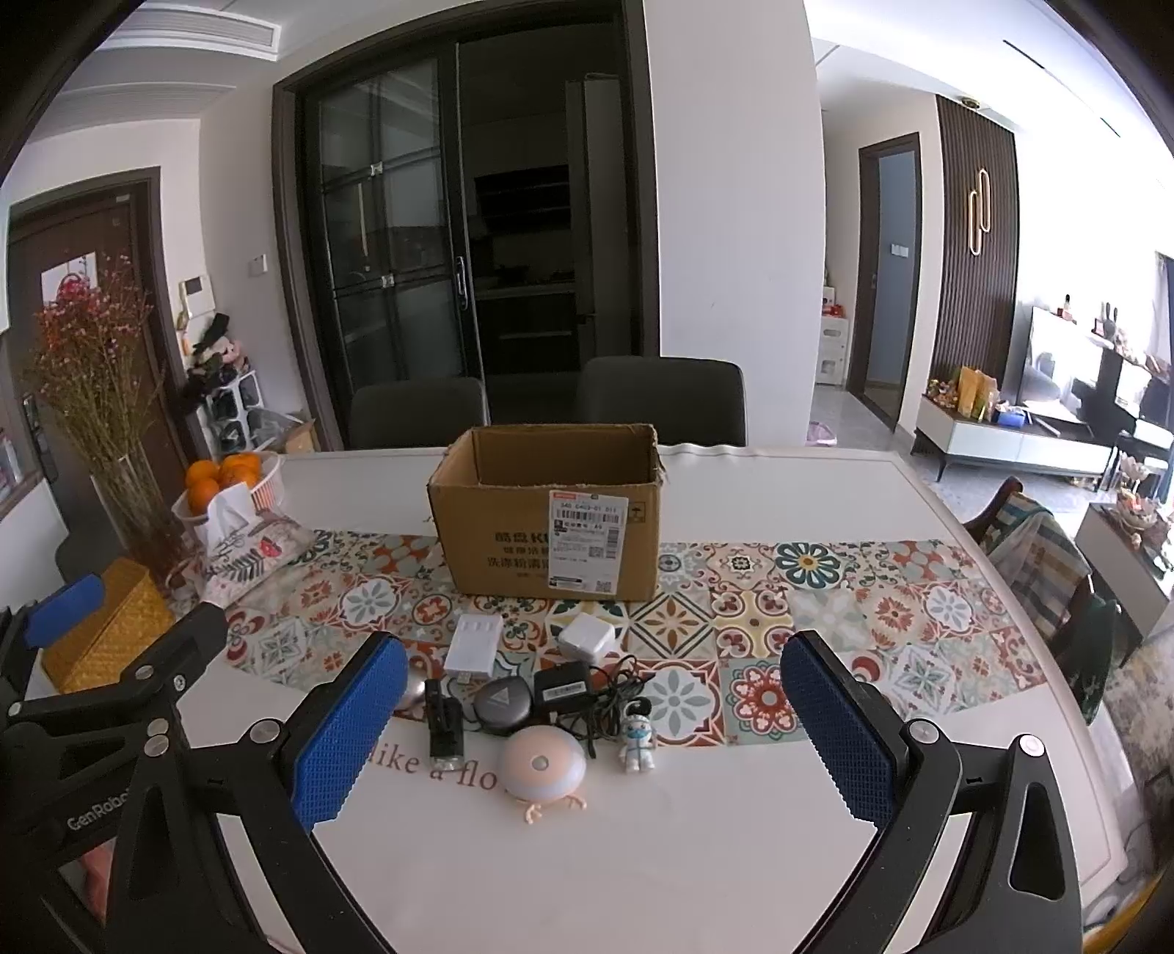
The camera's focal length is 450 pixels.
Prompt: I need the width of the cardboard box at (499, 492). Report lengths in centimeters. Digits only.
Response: 22.7

